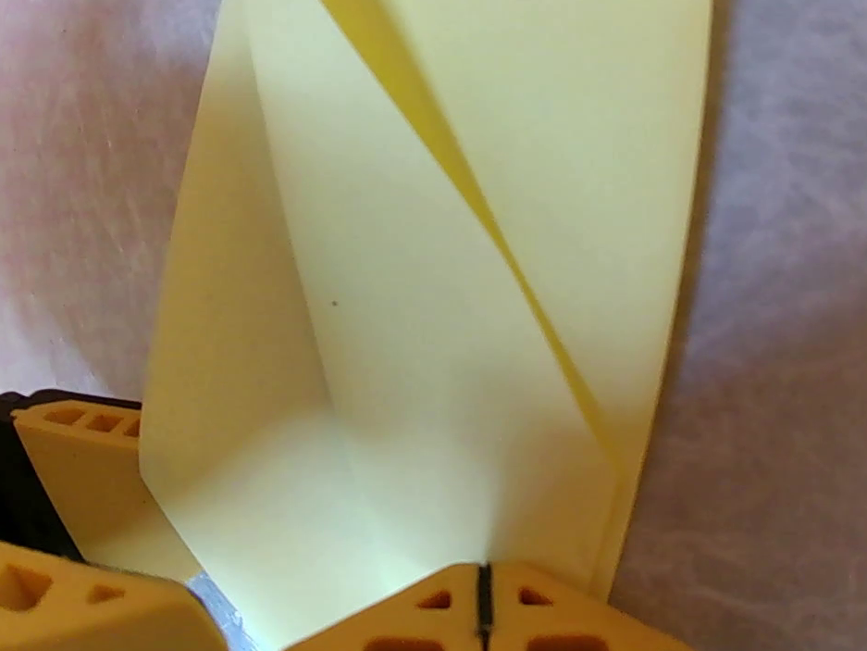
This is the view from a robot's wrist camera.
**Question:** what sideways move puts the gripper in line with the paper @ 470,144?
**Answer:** left 0.3 cm

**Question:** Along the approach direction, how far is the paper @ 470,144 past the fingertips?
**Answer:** 2.2 cm

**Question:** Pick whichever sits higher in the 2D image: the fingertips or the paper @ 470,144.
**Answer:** the paper @ 470,144

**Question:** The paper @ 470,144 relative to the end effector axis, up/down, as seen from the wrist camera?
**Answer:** up 6.1 cm

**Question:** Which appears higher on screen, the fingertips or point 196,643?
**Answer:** the fingertips

